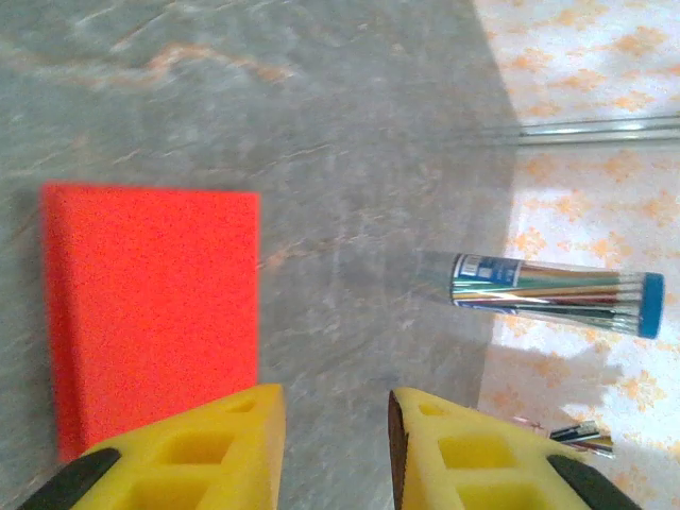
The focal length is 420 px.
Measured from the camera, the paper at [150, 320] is 169 mm away.
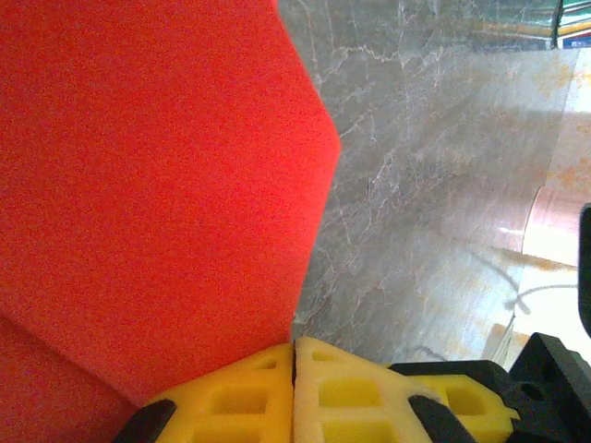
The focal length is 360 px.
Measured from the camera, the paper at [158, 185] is 57 mm away.
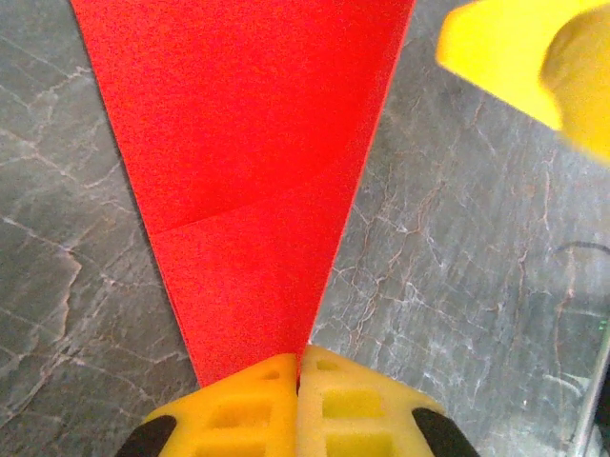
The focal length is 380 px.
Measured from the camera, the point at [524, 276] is 222 mm away.
